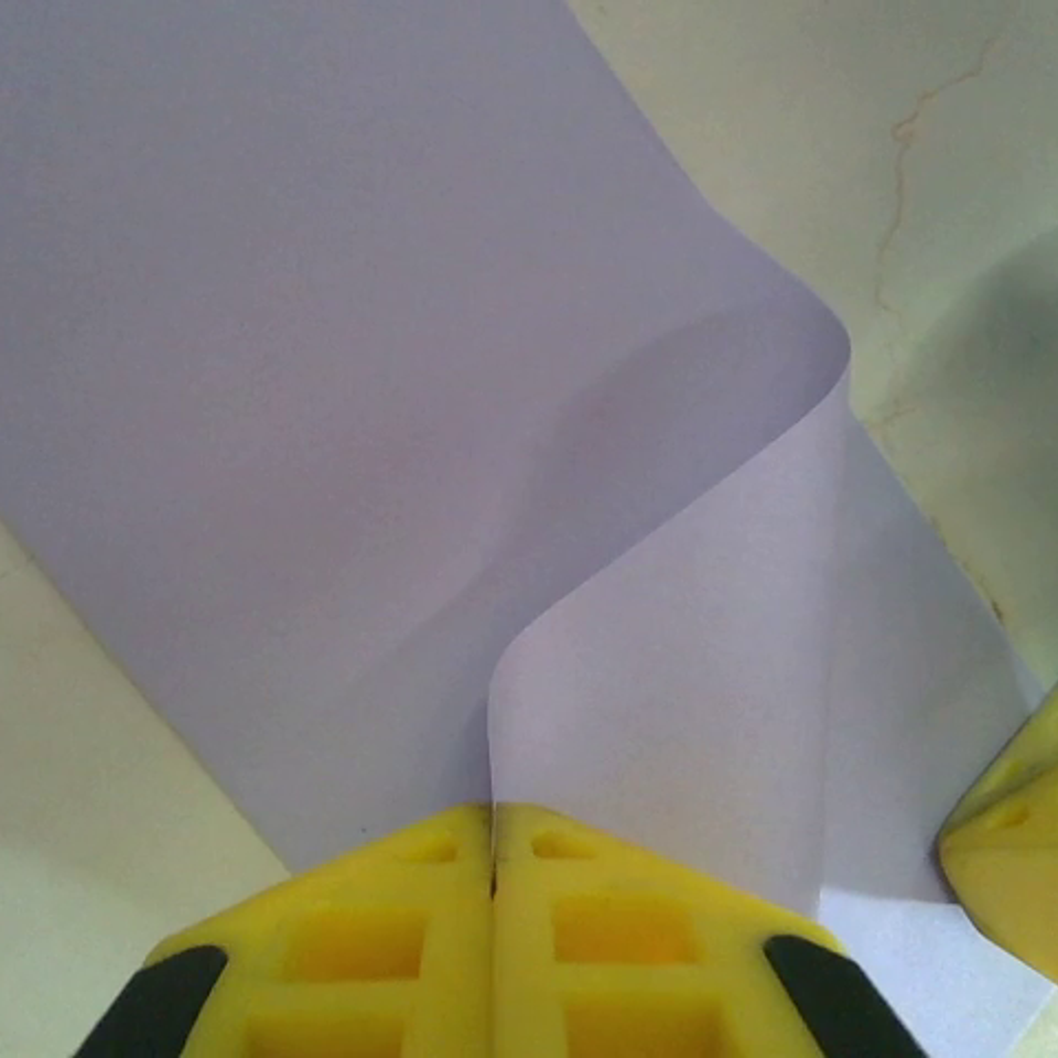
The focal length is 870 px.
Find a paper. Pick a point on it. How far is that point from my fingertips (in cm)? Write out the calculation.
Where the fingertips would meet: pixel (496, 850), depth ≈ 9.4 cm
Paper: pixel (336, 331), depth ≈ 10.7 cm
Ahead = object depth − fingertip depth = 10.7 − 9.4 = 1.3 cm
Right of the fingertips ≈ -2.0 cm
Down from the fingertips ≈ -5.9 cm
Total distance = √(ahead² + right² + down²) = √(1.3² + (-2.0)² + (-5.9)²) = 6.4 cm
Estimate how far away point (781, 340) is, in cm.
12.6
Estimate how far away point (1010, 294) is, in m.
0.139
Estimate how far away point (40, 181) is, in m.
0.099
